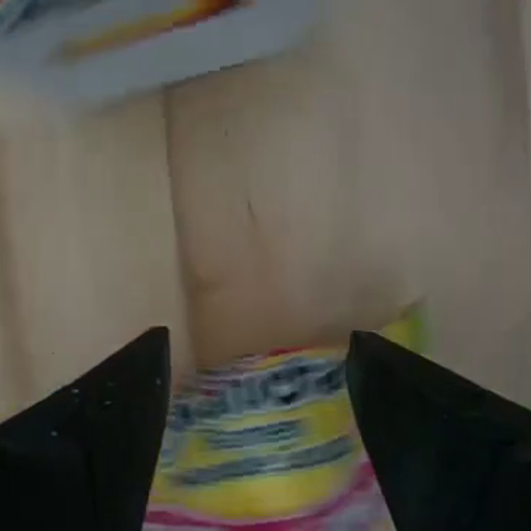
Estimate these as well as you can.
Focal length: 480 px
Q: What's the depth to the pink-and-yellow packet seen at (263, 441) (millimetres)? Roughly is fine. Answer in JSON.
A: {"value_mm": 167}
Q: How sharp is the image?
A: Blurry, with little fine detail.
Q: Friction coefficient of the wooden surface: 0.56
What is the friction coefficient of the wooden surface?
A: The wooden surface's friction coefficient is 0.56.
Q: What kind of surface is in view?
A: It is a light-coloured wooden surface.
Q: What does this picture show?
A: A blurry close view from a gripper with two black fingers, with a colourful yellow and pink packet between them on a wooden surface and part of another pale item at the top.
